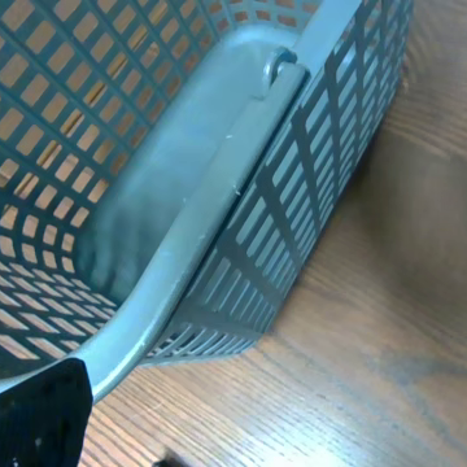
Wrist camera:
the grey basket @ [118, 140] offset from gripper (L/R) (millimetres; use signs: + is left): +179
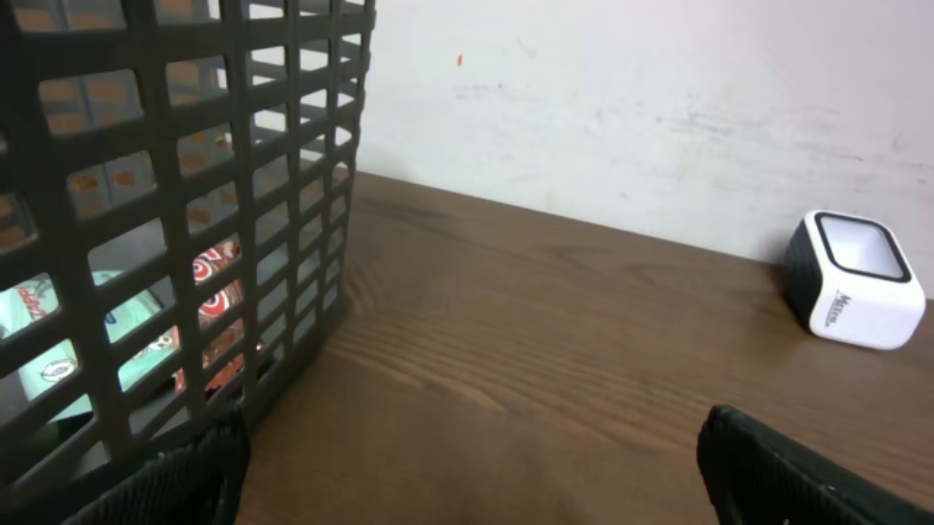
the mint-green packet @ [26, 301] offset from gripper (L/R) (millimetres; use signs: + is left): +260
